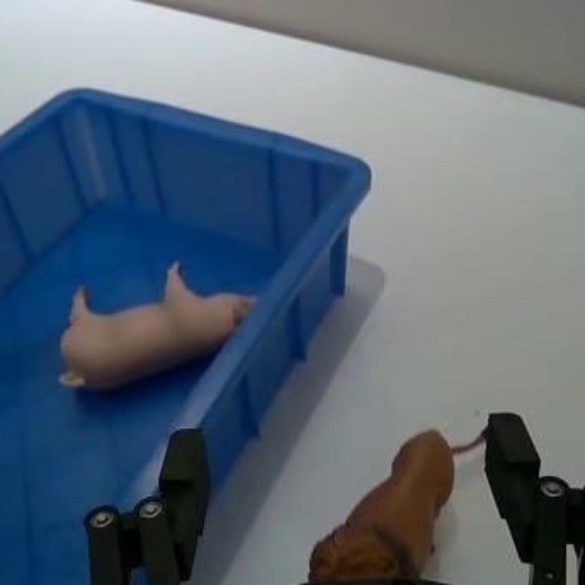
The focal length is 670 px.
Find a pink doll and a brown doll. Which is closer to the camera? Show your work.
Pink doll: pixel (147, 342), depth ≈ 29.3 cm
Brown doll: pixel (385, 514), depth ≈ 21.2 cm
Depths: 21.2 < 29.3
Closer: brown doll
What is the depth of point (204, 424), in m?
0.22
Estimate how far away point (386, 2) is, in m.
0.53
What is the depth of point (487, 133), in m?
0.47
